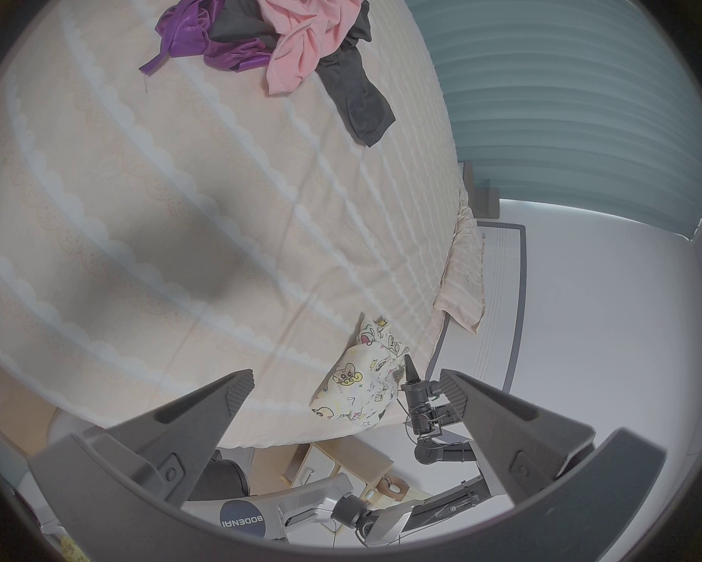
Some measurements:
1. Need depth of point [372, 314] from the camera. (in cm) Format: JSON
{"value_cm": 40.7}
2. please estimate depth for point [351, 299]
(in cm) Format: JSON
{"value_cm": 33.8}
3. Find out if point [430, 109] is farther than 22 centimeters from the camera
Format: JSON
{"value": true}
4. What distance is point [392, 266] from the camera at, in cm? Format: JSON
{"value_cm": 43.9}
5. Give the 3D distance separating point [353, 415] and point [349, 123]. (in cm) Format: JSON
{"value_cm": 49.2}
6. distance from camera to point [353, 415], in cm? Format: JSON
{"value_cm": 31.8}
